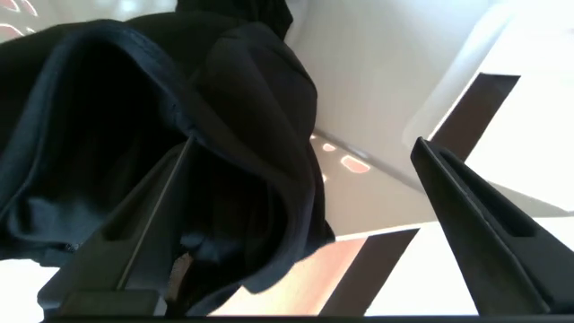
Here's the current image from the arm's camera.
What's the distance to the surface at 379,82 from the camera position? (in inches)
Around 12 inches.

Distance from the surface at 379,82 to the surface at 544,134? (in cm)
35 centimeters

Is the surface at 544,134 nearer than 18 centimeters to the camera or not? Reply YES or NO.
NO

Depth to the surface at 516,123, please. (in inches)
Estimated at 19 inches.

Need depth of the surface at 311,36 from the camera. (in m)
Looks like 0.40 meters.

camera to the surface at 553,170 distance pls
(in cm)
Roughly 43 centimeters from the viewpoint.

